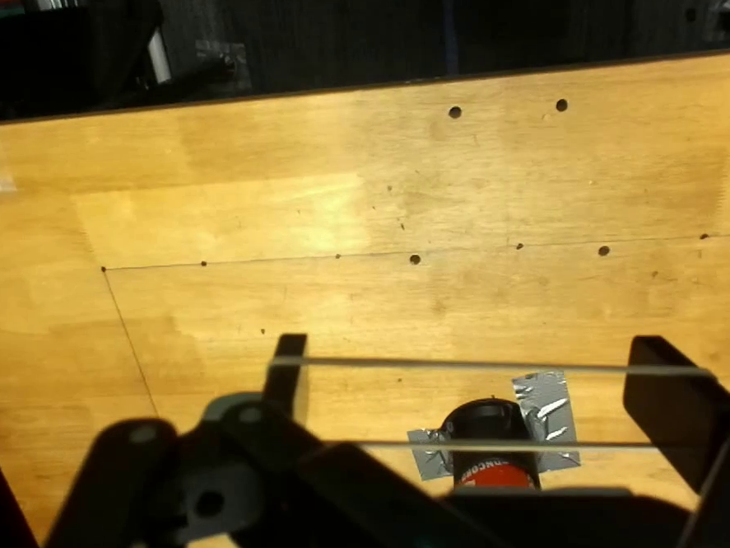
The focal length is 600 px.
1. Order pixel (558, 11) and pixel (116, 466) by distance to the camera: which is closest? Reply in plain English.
It looks like pixel (116, 466) is nearer.
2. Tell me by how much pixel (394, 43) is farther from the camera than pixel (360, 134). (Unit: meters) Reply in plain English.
Pixel (394, 43) is farther by 0.79 m.
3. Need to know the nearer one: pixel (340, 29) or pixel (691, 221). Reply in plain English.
Pixel (691, 221) sits closer.
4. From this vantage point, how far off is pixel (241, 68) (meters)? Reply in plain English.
1.34 m or so.
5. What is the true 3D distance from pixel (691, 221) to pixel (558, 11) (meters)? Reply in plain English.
About 0.88 m apart.
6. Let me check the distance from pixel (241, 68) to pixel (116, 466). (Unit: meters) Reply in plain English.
1.36 m or so.
